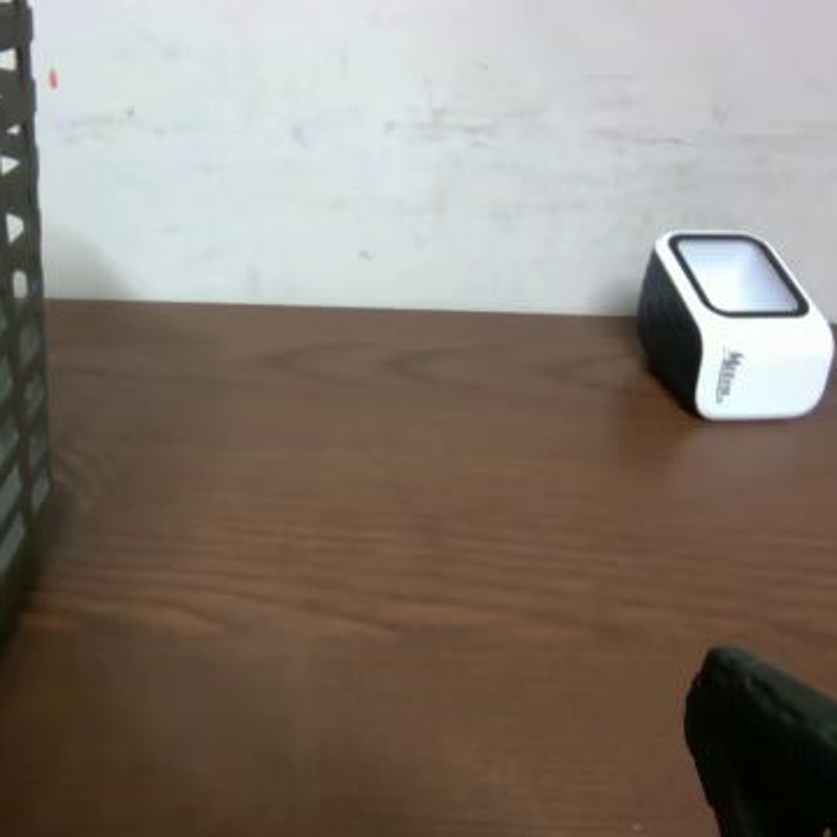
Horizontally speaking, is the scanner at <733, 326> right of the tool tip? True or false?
true

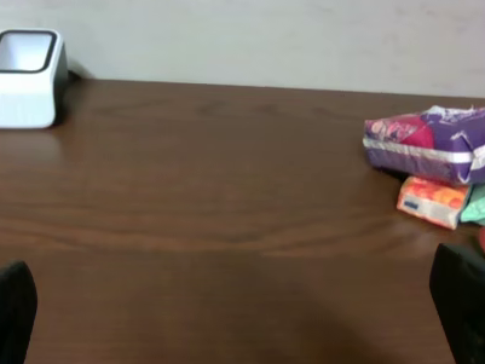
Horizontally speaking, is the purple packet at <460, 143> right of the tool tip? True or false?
true

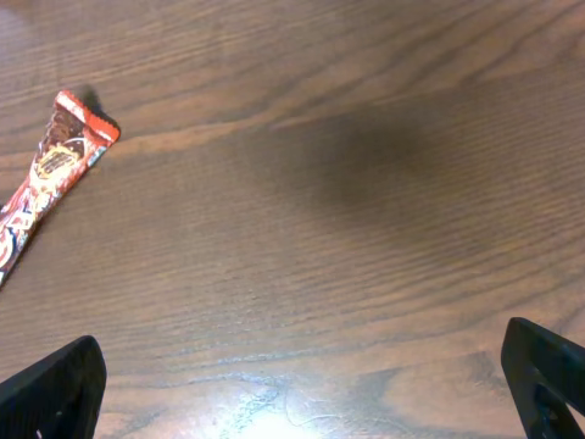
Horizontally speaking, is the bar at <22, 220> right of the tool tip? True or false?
false

